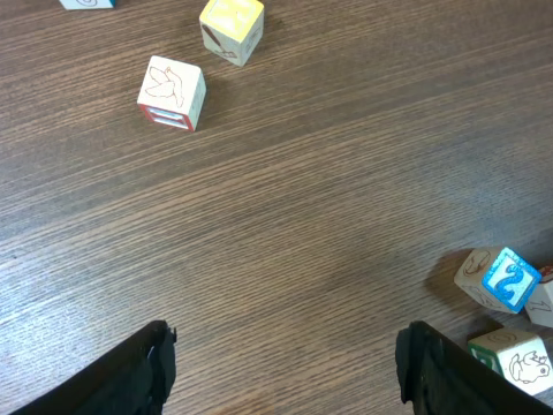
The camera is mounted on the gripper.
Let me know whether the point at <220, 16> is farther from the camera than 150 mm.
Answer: Yes
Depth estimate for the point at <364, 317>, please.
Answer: About 234 mm
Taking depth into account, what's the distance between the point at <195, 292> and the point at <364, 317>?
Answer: About 107 mm
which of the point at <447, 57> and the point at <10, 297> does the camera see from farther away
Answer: The point at <447, 57>
